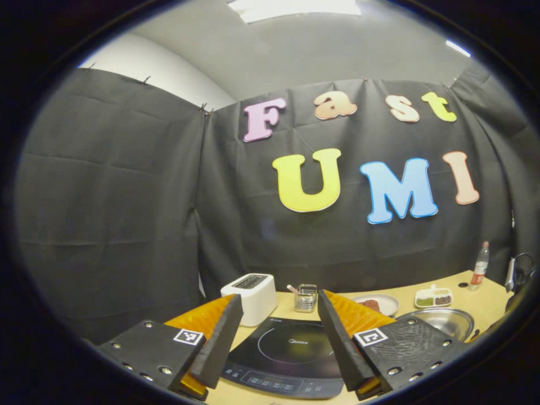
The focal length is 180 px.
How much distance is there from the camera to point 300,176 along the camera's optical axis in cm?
87.3

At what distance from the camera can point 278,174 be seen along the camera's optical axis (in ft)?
3.002

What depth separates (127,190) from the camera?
69.2 cm

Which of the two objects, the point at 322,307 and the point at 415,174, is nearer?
the point at 322,307

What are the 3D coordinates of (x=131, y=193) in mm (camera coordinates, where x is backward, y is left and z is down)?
(-709, 703, -54)

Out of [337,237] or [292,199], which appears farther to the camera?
[292,199]

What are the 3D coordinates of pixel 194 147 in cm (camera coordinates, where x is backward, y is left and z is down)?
(-111.3, 52.6, -43.4)

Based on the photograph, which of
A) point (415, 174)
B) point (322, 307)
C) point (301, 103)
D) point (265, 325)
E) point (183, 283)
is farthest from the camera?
point (301, 103)

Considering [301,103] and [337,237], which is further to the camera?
[301,103]

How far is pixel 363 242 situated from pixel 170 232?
3.212 ft

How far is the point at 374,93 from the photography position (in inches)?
30.10

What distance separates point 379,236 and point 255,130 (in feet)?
3.203

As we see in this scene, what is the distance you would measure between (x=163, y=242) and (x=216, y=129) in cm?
93.6

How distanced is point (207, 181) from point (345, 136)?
83.8 centimetres

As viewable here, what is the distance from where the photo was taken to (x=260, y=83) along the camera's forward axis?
6.679 feet

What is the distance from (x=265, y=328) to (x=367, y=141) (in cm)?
100.2

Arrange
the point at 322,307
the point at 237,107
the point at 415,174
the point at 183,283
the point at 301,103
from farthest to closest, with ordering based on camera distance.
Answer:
the point at 237,107 > the point at 301,103 > the point at 183,283 > the point at 415,174 > the point at 322,307

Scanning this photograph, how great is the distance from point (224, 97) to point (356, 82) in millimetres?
1930

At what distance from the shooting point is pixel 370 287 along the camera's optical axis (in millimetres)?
677

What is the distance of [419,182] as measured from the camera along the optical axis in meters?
0.638

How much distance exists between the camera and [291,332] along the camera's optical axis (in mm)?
391

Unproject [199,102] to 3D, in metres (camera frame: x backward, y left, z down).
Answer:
(-1.650, 0.819, -1.293)

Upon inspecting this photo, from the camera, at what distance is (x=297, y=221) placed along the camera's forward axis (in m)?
0.840
